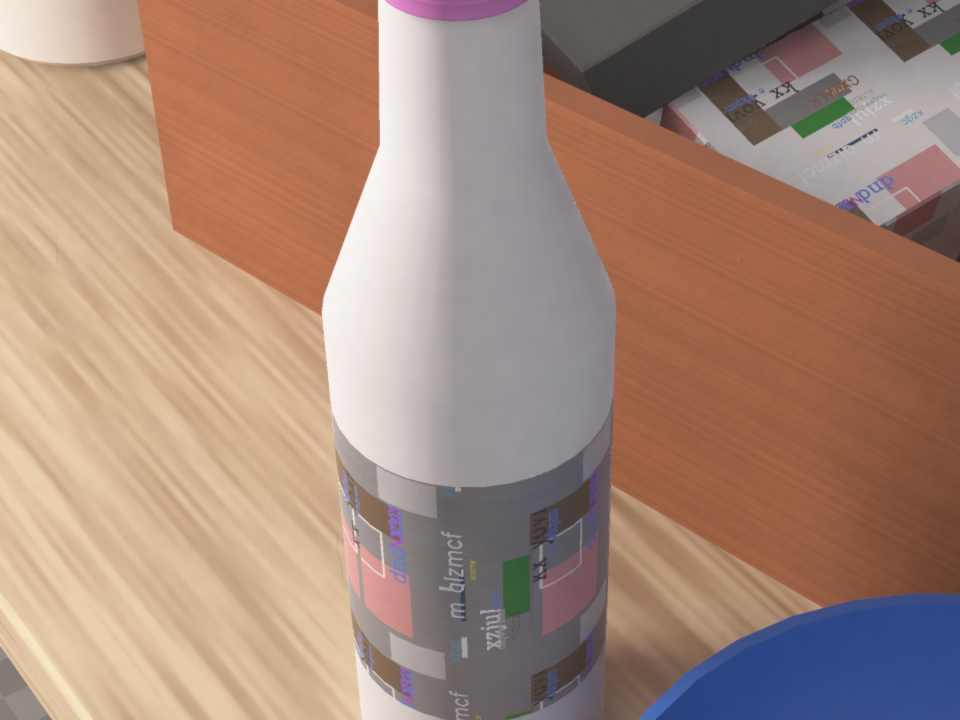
Prompt: Out of point (x=428, y=369) and point (x=958, y=652), which is closer in? Return JSON.
Response: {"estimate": "point (x=428, y=369)"}

Prompt: How far does point (x=139, y=564) lie from the point of view of this shot in cm? Return JSON.
Response: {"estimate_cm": 54}

Prompt: What's the 3D distance point (x=599, y=274) to point (x=931, y=362) in cm? Return JSON.
Response: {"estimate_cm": 10}

Prompt: I need the actual distance from point (x=428, y=369) to point (x=139, y=564), not the on-screen one. Give it in cm. Return JSON.
Response: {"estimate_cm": 19}

Prompt: distance from camera to point (x=944, y=497) in cm? Return JSON.
Response: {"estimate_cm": 47}

